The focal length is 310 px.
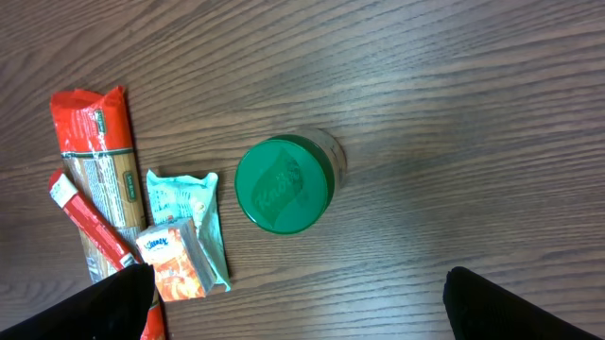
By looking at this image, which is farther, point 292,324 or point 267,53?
point 292,324

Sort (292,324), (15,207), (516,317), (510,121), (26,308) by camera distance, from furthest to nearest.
(26,308) > (15,207) > (292,324) > (510,121) > (516,317)

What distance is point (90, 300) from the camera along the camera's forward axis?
0.069 meters

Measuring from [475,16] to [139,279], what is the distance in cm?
26.4

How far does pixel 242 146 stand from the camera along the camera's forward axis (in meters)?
0.297

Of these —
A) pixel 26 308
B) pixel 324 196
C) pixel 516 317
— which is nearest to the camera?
pixel 516 317

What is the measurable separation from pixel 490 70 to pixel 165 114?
29.4 cm

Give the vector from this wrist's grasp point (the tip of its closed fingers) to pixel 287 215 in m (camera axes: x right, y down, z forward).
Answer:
(-0.008, -0.003, 0.111)

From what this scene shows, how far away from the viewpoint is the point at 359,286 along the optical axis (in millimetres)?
292

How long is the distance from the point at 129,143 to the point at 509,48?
35.4 centimetres

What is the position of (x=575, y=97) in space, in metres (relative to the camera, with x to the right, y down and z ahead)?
(0.195, -0.050, 0.215)

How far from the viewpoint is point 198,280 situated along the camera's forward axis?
288 millimetres

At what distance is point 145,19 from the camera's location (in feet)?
0.981

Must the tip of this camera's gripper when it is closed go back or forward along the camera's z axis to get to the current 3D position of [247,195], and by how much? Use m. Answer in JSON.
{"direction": "forward", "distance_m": 0.116}

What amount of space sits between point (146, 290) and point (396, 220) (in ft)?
0.724

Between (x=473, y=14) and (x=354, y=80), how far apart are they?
0.096 m

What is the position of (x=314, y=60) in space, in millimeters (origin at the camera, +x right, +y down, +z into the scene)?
(12, -92, 261)

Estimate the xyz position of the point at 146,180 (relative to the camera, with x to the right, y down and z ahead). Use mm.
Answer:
(-171, 14, 339)

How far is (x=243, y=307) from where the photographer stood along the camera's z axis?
0.336m

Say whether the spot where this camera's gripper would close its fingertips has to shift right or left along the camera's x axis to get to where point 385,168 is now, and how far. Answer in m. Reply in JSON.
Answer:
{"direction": "right", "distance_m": 0.073}

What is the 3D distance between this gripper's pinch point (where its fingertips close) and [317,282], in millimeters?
224

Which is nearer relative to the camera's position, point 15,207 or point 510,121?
point 510,121

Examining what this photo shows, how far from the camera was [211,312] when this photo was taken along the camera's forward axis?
351mm

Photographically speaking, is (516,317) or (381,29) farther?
(381,29)

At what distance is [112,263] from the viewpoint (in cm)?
32.3

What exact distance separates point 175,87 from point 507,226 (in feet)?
1.060

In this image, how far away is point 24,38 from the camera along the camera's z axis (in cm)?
34.7
